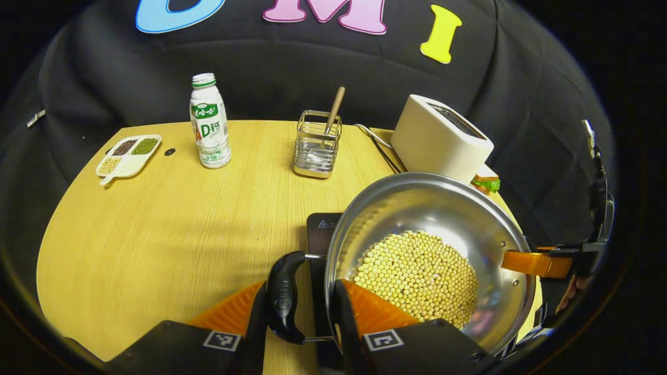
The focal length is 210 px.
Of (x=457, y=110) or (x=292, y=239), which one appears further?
(x=457, y=110)

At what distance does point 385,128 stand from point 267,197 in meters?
0.56

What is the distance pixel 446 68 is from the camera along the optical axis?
571mm

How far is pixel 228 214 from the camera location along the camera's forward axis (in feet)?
0.96

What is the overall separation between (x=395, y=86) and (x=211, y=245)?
0.72 m

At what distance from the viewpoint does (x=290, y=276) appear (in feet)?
0.42

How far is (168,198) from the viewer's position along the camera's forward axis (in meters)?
0.28

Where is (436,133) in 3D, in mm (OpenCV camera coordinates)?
(190, -110, 338)

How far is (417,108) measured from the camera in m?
0.38

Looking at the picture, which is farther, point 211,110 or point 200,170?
point 200,170

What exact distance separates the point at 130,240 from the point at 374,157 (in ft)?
1.69

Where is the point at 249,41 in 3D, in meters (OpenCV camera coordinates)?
(-0.209, -0.463, 0.411)

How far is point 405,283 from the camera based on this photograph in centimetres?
20.5

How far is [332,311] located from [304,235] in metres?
0.18

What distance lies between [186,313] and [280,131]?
47.7 centimetres

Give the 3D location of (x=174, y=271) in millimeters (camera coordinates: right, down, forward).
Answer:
(-209, 131, 200)

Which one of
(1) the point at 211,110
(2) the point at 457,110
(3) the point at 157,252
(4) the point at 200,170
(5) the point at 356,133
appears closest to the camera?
(3) the point at 157,252

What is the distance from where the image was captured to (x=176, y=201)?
28.6 cm

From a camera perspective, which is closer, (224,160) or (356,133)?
(224,160)

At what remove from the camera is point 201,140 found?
30.9 cm

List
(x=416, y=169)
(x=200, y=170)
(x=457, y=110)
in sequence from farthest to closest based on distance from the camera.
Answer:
(x=457, y=110) → (x=416, y=169) → (x=200, y=170)

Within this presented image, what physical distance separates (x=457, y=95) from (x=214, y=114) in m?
0.86

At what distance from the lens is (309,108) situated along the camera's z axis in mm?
618
